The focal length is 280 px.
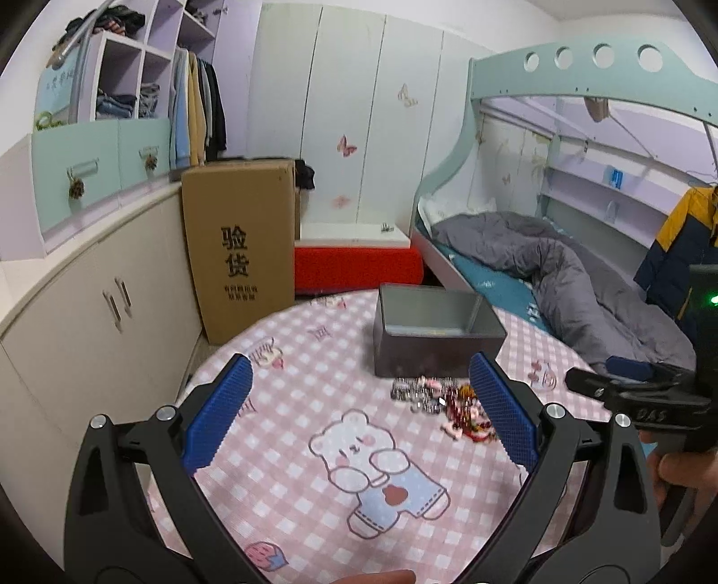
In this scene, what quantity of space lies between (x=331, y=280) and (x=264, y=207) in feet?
2.290

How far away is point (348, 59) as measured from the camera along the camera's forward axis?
1.291 m

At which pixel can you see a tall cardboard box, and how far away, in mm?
[240, 243], 1019 mm

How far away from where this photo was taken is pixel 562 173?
166.7cm

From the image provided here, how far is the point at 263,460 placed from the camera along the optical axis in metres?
0.193

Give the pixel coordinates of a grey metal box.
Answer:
[434,333]

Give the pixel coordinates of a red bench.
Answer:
(360,264)

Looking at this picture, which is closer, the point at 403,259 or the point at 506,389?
the point at 506,389

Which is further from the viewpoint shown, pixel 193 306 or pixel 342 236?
pixel 342 236

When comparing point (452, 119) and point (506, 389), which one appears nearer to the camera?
point (506, 389)

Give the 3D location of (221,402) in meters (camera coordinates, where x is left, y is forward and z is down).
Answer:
(0.048, 0.079, 0.043)

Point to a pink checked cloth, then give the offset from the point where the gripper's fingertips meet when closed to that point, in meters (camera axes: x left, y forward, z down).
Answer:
[287, 430], offset (0.069, 0.095, 0.109)

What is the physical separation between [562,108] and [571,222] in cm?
96.1

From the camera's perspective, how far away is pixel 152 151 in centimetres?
74.5

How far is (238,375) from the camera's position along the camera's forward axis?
0.319 ft

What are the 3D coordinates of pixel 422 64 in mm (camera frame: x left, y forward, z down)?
(-392, 1358, -1357)

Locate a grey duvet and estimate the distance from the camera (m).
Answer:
[561,278], 0.891 m

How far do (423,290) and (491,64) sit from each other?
5.567ft

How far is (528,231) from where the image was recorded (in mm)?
1482

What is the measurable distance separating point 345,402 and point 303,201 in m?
1.593

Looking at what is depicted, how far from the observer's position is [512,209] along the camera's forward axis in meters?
1.956

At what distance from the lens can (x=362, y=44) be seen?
124.7cm
